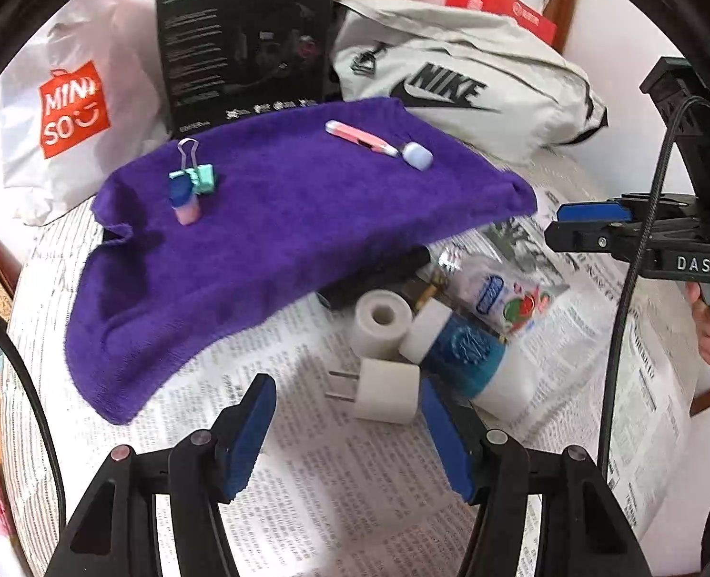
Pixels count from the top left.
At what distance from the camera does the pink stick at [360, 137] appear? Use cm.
28.6 cm.
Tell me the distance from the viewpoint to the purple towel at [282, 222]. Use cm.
21.2 cm.
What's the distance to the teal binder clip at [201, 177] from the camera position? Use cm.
22.0 cm.
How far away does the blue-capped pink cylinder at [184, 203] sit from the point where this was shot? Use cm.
18.5 cm.
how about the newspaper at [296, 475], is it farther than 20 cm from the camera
No.
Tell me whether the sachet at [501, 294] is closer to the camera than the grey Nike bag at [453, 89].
Yes.
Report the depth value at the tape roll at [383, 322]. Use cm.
15.3 cm.
